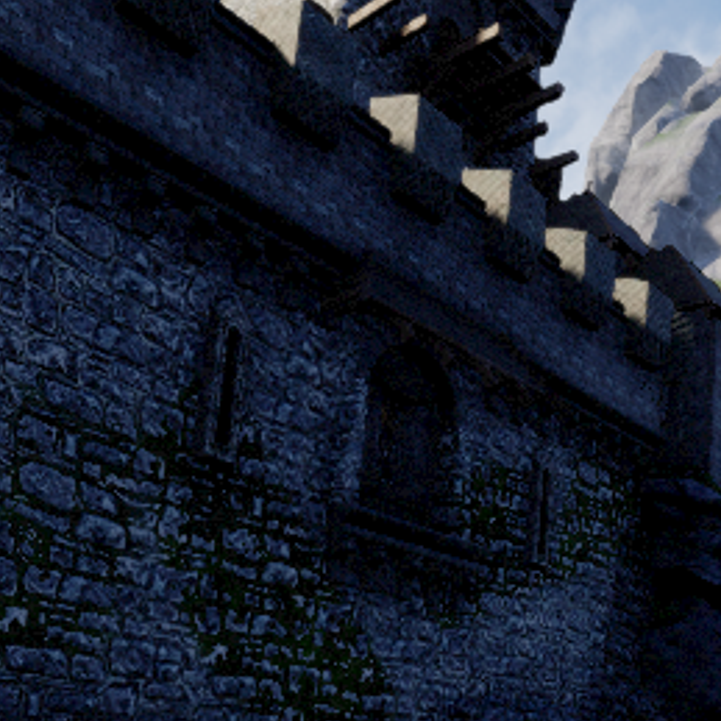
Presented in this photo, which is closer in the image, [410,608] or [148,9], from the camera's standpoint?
[148,9]

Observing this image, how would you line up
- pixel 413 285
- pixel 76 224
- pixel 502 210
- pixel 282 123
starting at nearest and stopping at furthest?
pixel 76 224 < pixel 282 123 < pixel 413 285 < pixel 502 210

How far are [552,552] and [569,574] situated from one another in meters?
0.88

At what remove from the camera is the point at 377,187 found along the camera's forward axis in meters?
17.5

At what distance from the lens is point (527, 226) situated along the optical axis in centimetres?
2015

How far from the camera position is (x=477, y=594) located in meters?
18.4

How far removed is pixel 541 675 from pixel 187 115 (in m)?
13.6

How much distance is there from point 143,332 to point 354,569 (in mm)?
5736

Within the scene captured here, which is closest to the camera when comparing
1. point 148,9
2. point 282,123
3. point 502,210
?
point 148,9

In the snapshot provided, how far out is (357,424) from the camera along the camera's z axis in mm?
16241

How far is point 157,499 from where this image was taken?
1288 cm

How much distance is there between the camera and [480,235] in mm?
19766

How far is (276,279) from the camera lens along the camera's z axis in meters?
15.7

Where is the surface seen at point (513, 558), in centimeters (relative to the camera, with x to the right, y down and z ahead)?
(329, 434, 1953)

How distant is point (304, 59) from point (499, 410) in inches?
324

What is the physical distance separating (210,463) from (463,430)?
6.68 meters

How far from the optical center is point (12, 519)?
11075 millimetres

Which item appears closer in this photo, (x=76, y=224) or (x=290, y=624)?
(x=76, y=224)

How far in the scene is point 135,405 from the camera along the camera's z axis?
12.9 m

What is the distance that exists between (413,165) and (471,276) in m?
2.79

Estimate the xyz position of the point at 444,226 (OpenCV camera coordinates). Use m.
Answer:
(1.51, -2.41, 18.85)

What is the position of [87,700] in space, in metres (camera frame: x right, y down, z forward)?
(-3.74, 4.62, 11.27)

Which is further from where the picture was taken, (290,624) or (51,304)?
(290,624)
